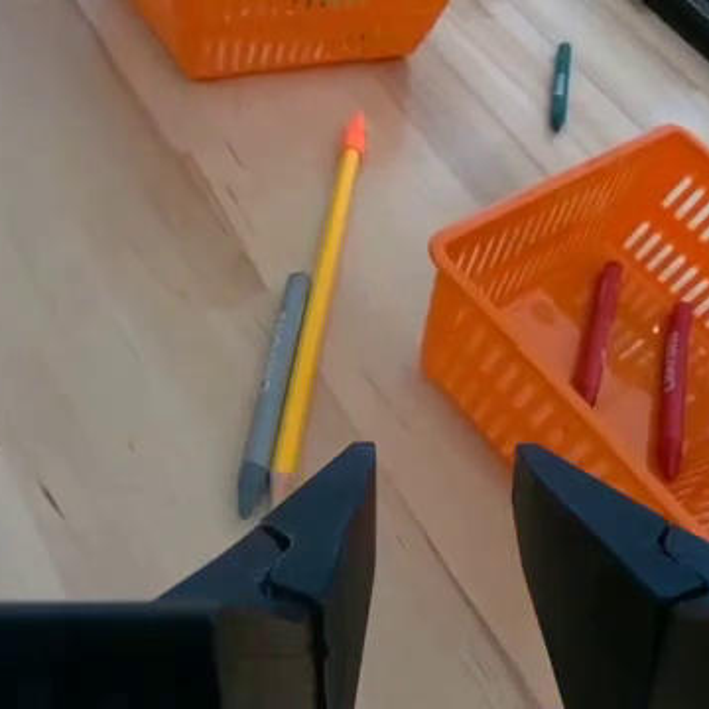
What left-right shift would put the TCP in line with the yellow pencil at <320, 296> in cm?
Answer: 3.6cm left
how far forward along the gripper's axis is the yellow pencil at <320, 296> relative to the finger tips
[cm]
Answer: 12.2cm
